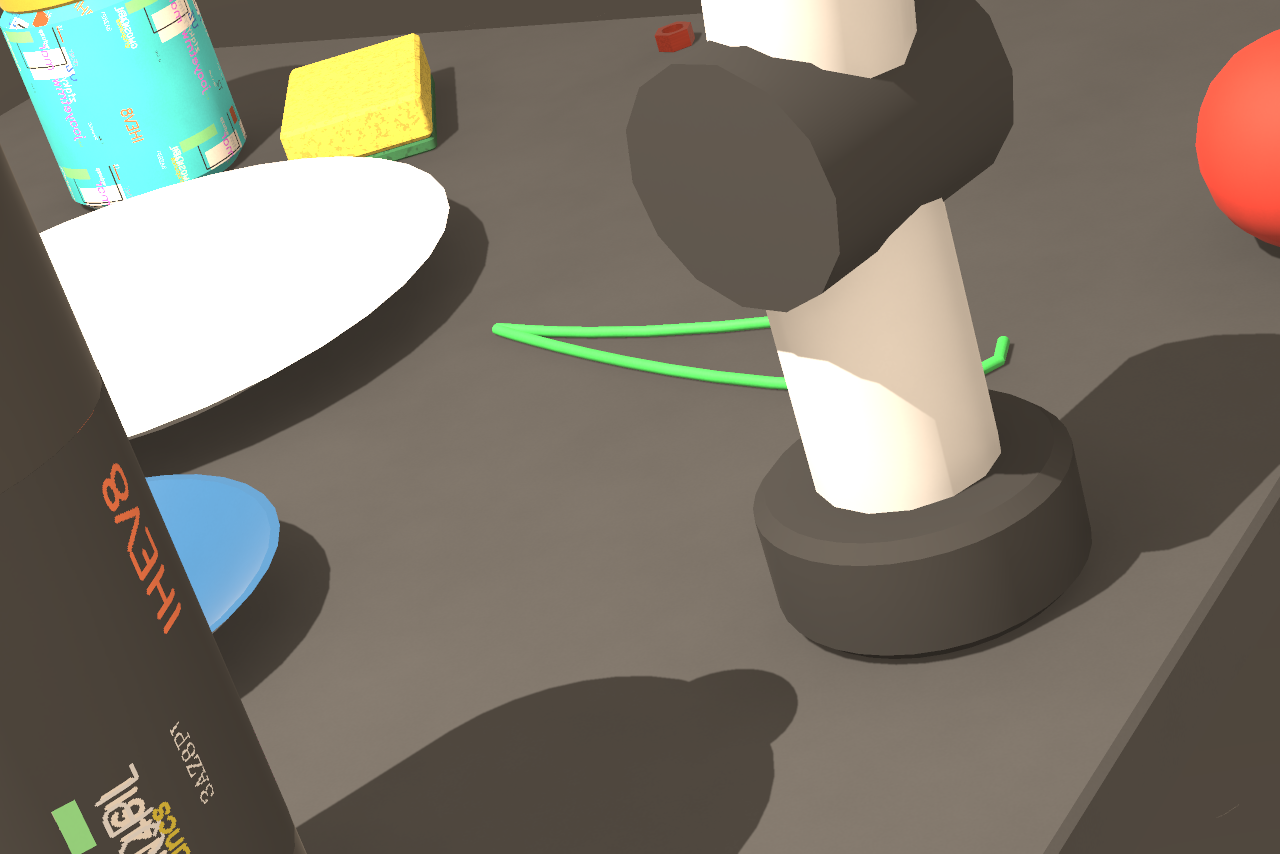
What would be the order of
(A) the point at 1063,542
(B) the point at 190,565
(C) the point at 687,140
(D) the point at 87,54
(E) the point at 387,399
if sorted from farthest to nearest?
(D) the point at 87,54
(E) the point at 387,399
(B) the point at 190,565
(A) the point at 1063,542
(C) the point at 687,140

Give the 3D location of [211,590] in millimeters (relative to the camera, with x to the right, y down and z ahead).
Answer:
(-131, 50, 692)

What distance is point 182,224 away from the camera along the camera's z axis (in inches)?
38.88

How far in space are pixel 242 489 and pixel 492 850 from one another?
0.670 feet

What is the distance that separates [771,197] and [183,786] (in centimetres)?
18.4

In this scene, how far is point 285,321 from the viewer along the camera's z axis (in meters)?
0.88

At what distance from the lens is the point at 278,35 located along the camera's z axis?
4.21m

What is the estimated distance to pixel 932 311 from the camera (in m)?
0.55

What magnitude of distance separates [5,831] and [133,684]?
0.04 m

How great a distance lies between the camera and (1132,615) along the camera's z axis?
56.0cm

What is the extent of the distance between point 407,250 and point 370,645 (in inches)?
10.13

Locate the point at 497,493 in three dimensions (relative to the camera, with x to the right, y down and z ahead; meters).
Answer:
(-0.045, 0.021, 0.712)

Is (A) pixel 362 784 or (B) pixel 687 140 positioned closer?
(B) pixel 687 140

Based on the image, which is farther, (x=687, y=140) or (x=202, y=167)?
(x=202, y=167)

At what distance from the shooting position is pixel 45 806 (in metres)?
0.44

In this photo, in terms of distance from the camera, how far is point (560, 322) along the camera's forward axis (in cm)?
81.6

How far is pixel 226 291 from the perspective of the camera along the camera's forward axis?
926 millimetres

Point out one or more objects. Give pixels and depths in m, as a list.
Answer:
- nut [674,37]: 1.051 m
